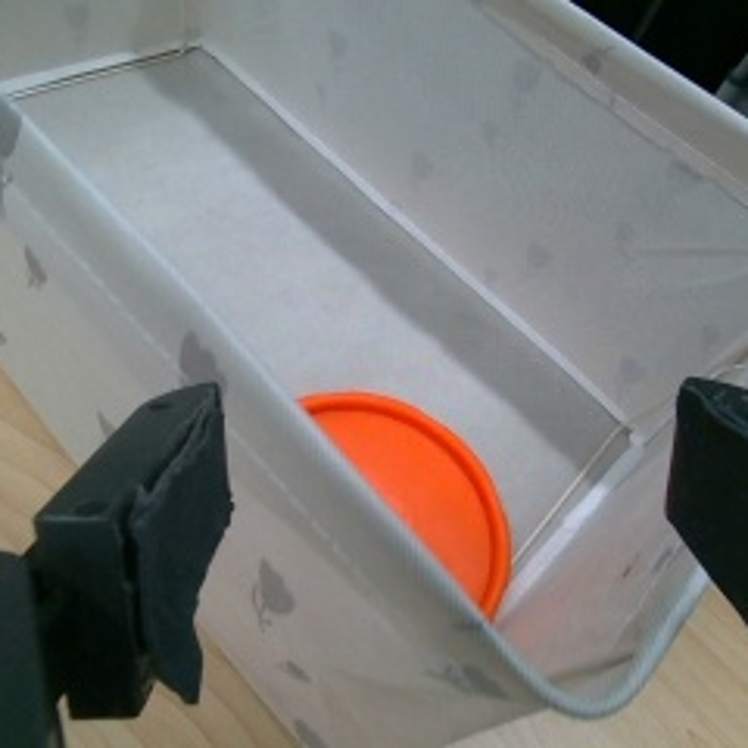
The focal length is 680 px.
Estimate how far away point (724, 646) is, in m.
0.366
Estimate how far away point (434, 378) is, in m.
0.419
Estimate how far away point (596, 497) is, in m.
0.400
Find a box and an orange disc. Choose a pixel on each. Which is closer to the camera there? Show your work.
Box: pixel (391, 201), depth ~ 49.1 cm
Orange disc: pixel (422, 481), depth ~ 37.3 cm
Compare the depths: 37.3 < 49.1
Closer: orange disc
